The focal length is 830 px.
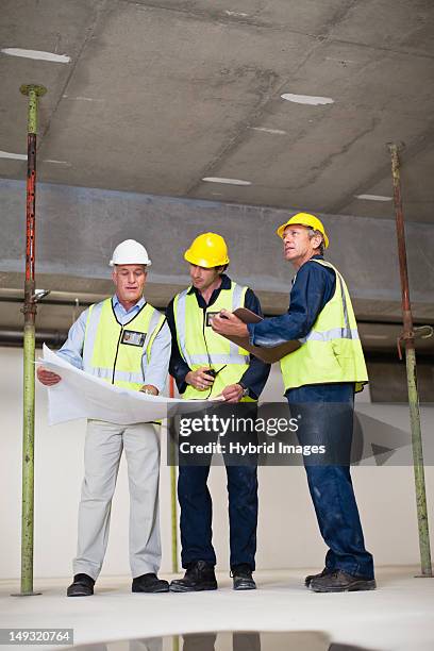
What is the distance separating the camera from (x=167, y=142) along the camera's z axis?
5254 millimetres

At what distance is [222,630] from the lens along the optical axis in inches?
98.0

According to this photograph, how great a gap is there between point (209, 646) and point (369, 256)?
4.77m

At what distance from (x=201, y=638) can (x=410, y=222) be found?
498 centimetres

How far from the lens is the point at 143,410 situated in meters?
3.94

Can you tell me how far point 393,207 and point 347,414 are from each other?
9.94 ft

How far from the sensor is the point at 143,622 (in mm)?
2689

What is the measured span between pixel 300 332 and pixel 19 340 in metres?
4.12

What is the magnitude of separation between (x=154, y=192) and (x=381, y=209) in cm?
179

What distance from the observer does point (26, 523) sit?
14.2ft

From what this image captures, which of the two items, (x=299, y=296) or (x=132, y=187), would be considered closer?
(x=299, y=296)

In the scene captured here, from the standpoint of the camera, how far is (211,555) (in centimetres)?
407

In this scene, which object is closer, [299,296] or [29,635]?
[29,635]

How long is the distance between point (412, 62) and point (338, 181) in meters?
1.59

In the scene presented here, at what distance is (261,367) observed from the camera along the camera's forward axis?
13.5ft

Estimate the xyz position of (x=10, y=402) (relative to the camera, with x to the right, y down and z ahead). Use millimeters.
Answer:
(-1853, 691, 7430)

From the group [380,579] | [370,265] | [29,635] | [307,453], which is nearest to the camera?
[29,635]

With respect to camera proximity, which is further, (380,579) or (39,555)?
(39,555)

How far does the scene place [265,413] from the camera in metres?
5.76

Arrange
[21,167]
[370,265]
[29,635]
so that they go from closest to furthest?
[29,635] < [21,167] < [370,265]

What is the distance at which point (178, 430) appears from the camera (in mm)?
4414

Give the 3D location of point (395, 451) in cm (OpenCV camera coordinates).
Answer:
(188, 133, 876)

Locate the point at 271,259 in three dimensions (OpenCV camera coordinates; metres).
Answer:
(0.42, -0.51, 6.37)
